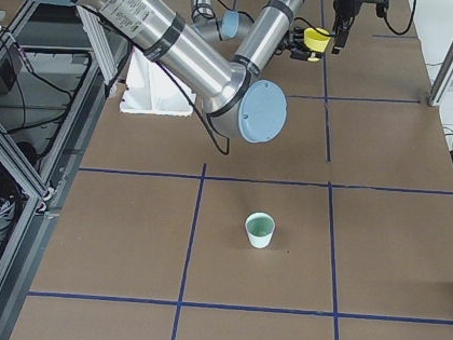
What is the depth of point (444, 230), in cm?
114.6
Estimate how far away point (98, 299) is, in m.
1.03
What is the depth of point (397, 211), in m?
1.19
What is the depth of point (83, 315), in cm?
100.4
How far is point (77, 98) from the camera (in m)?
2.49
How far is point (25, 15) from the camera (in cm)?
187.3
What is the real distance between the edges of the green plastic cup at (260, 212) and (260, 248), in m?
0.10
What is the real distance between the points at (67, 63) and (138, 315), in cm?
231.6
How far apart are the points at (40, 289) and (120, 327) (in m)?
0.25
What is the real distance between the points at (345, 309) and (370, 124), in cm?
67.7
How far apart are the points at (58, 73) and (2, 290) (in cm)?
148.4
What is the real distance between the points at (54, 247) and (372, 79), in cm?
123.7
